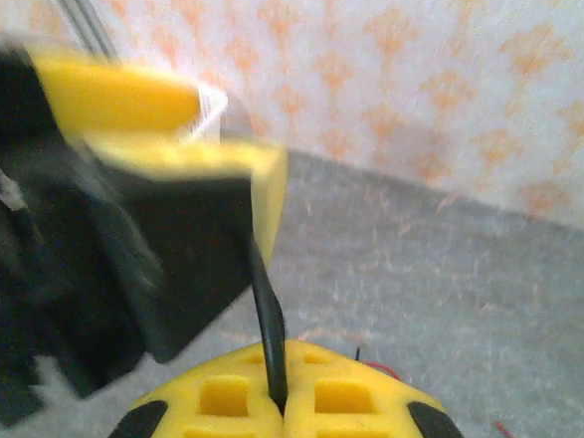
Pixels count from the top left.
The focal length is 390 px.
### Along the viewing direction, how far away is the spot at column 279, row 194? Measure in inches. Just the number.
4.4

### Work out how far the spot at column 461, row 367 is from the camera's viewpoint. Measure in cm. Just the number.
42.1

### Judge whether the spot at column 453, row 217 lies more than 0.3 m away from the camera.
yes

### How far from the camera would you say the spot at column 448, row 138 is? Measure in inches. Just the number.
19.4

